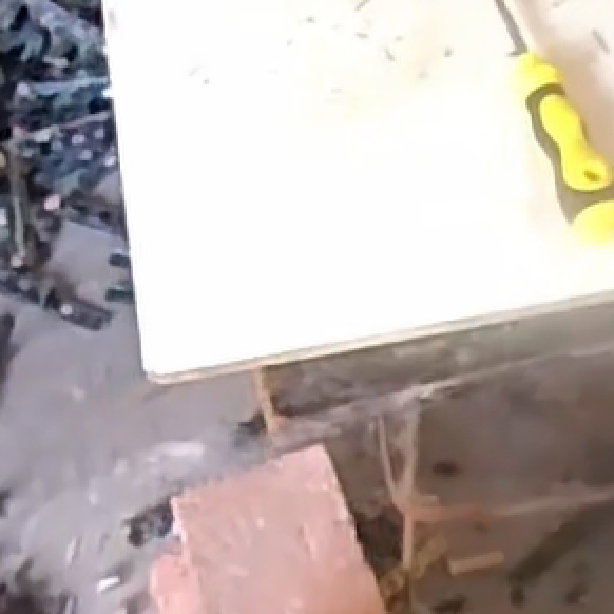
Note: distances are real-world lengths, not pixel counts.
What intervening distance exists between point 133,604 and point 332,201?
45.9 centimetres

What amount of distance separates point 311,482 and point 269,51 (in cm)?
34.8

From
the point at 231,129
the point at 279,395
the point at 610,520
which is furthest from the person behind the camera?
the point at 610,520

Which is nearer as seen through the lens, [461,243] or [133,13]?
[461,243]

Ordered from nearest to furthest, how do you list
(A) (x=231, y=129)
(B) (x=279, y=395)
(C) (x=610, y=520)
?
1. (B) (x=279, y=395)
2. (A) (x=231, y=129)
3. (C) (x=610, y=520)

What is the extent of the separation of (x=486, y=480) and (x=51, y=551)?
28.8cm

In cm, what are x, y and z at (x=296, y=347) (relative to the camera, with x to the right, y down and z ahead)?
(-0.3, 1.3, 46.5)

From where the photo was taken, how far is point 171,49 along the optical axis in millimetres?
527

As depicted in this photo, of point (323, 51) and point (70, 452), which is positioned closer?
point (323, 51)

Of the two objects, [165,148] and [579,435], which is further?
[579,435]

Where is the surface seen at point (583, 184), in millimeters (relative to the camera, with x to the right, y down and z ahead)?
(94, -42, 461)

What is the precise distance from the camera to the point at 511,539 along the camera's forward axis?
89.2cm

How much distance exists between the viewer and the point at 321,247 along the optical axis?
1.585ft

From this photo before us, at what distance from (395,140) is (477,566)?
0.446 m

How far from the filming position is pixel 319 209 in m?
0.491

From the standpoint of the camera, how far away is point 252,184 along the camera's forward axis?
49.4cm

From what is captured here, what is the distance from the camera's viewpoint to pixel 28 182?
1.039 metres

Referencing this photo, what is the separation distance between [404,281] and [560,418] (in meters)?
0.481

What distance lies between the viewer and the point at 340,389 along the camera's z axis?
1.515ft

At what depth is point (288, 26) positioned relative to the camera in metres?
0.534

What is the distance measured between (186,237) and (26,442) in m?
0.503

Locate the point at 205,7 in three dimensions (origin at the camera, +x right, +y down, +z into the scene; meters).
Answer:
(-0.039, -0.117, 0.541)

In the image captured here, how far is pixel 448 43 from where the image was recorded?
52.5 cm
